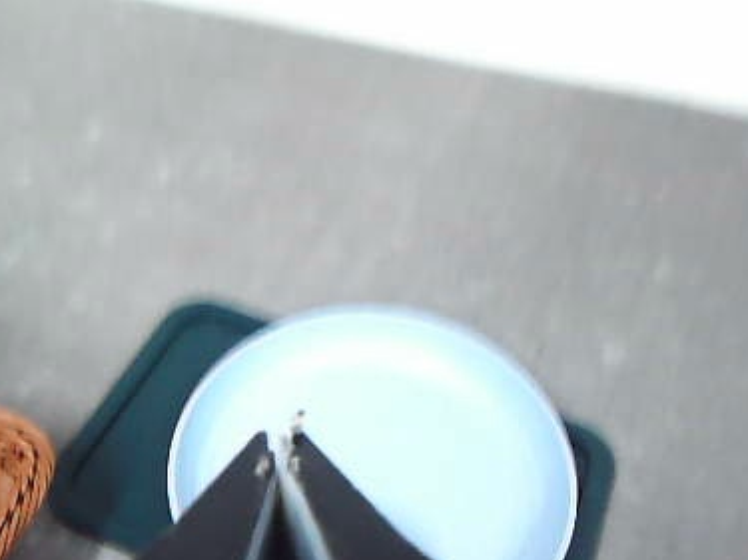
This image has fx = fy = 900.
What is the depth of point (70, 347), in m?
0.54
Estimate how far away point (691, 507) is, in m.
0.45
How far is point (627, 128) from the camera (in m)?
0.67
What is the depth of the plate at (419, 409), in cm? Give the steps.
Real span ≈ 19.6 cm
Opposite edges: (197, 384), (575, 498)
Span in pixels = sqrt((575 - 197)^2 + (498 - 384)^2) = 395 px
Depth = focal length * real span / span in pixels = 900 * 19.6 / 395 = 44.7 cm
